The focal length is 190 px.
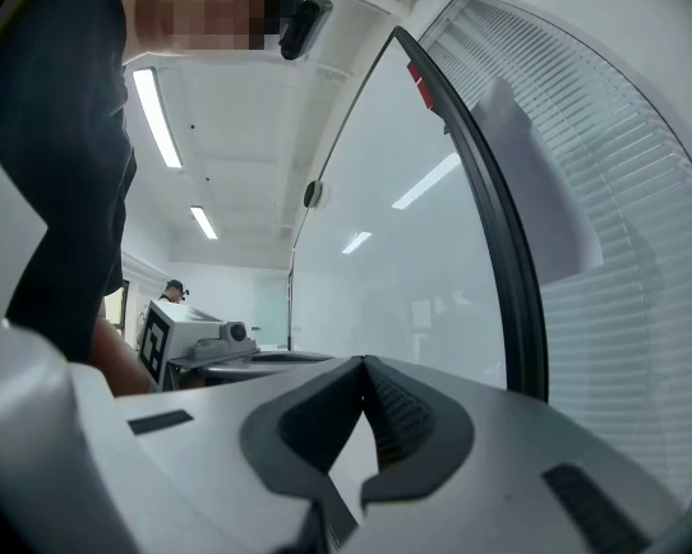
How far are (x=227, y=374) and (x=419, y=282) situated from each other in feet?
0.571

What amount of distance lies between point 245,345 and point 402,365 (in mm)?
160

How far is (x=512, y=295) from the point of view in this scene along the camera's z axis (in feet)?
0.268

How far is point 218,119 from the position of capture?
174.1 centimetres

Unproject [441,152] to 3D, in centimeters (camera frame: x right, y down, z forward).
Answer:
(8.3, -10.9, 13.8)

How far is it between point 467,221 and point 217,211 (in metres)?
4.438

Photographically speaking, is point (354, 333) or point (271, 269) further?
point (271, 269)

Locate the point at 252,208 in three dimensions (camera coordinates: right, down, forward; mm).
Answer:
(-1875, -1330, 3505)

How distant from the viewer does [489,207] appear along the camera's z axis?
94 mm

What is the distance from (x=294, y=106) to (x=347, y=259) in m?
2.279

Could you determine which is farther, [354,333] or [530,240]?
[354,333]

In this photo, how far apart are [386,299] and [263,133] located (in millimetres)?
2864

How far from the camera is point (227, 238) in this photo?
13.783ft

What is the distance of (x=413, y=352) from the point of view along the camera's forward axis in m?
0.176

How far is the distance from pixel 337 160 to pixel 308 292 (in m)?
0.466

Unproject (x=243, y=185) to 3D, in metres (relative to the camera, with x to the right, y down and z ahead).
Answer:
(-1.775, -1.530, 2.897)

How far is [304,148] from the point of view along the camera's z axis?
230.1 cm

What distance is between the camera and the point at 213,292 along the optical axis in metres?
3.908

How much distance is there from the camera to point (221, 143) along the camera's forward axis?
2.076 meters

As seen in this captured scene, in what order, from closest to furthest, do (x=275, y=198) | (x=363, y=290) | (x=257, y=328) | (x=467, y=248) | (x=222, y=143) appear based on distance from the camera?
(x=467, y=248), (x=363, y=290), (x=222, y=143), (x=275, y=198), (x=257, y=328)

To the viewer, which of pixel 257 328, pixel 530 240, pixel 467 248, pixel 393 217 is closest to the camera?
pixel 530 240

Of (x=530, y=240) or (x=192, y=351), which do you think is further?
(x=192, y=351)

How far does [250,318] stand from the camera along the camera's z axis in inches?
159.16
